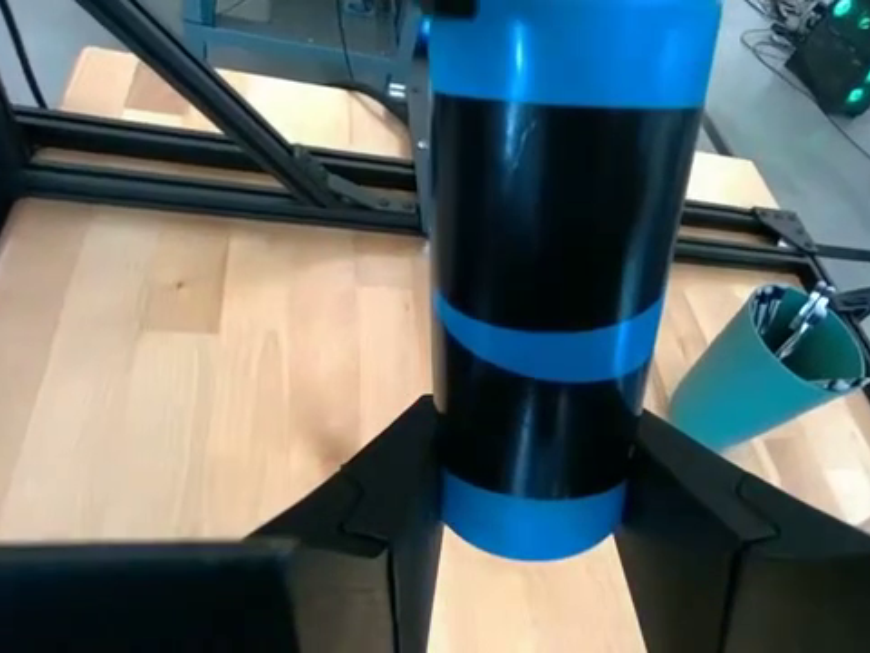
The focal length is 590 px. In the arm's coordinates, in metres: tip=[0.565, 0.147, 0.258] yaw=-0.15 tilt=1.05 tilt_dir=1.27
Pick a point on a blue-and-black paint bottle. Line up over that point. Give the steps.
Blue-and-black paint bottle: pixel (559, 254)
Spot straight below the gripper: (530, 422)
Gap right in the picture ~ -0.013 m, after correcting for the viewing angle (in raw pixels, the point is right of the landing spot)
Gap up in the picture ~ -0.003 m
Picture right, in the arm's axes = (cos(yaw), sin(yaw)) = (cos(-0.15), sin(-0.15)) = (0.989, -0.149)
Picture up, in the arm's axes = (-sin(yaw), cos(yaw)) = (0.149, 0.989)
Move = gap right * picture right + gap up * picture up = -0.013 * (0.989, -0.149) + (-0.003) * (0.149, 0.989) = (-0.013, -0.001) m
Goal = tip + move = (0.565, 0.147) + (-0.013, -0.001) = (0.552, 0.146) m
Distance to move = sqrt((-0.013)**2 + (-0.001)**2) = 0.013 m
Lined up to begin with (within 0.02 m)? 0.013 < 0.02, so yes
